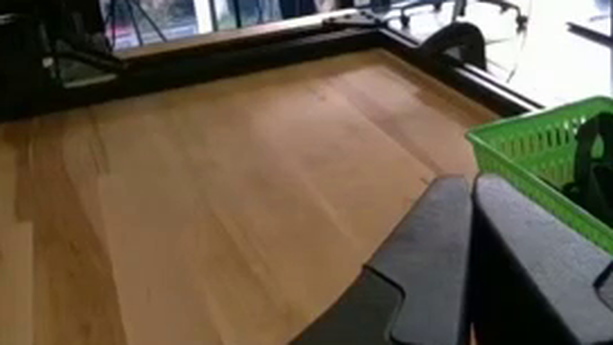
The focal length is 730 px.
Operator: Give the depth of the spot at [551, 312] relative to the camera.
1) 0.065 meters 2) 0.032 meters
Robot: 1)
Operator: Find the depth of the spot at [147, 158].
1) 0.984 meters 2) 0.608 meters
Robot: 2)
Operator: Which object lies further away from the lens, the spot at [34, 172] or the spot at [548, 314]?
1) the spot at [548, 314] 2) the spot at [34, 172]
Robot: 2)
